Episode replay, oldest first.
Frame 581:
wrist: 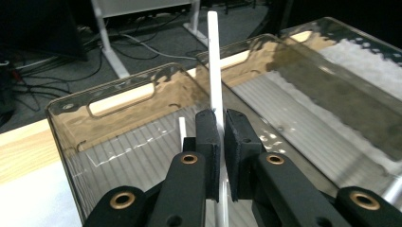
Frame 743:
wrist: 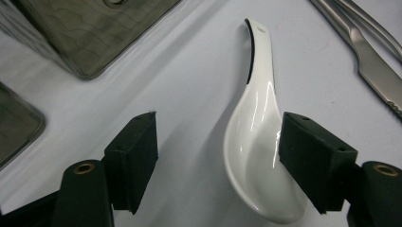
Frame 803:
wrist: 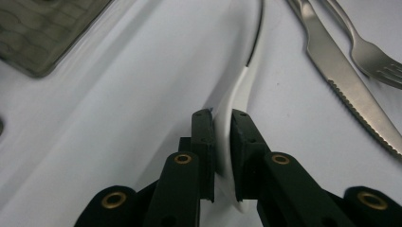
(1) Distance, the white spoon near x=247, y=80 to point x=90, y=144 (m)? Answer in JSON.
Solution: {"estimate_m": 0.11}
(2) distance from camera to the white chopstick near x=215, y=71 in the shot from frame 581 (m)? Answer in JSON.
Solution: {"estimate_m": 0.12}
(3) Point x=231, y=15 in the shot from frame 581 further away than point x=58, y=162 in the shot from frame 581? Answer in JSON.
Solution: {"estimate": true}
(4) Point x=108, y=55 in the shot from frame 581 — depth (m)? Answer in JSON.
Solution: {"estimate_m": 1.45}
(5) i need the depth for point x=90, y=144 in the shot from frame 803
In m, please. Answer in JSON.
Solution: {"estimate_m": 0.12}
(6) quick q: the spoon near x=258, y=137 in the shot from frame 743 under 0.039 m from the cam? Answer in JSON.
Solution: {"estimate": false}
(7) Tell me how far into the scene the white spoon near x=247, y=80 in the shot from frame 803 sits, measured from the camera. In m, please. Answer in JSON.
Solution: {"estimate_m": 0.14}
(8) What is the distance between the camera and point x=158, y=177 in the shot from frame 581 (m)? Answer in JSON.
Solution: {"estimate_m": 0.24}
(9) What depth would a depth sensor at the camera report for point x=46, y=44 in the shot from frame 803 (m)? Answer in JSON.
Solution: {"estimate_m": 0.13}
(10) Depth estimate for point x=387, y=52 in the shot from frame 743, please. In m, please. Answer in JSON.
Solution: {"estimate_m": 0.15}
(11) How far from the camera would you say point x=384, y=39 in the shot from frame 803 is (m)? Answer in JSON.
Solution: {"estimate_m": 0.15}
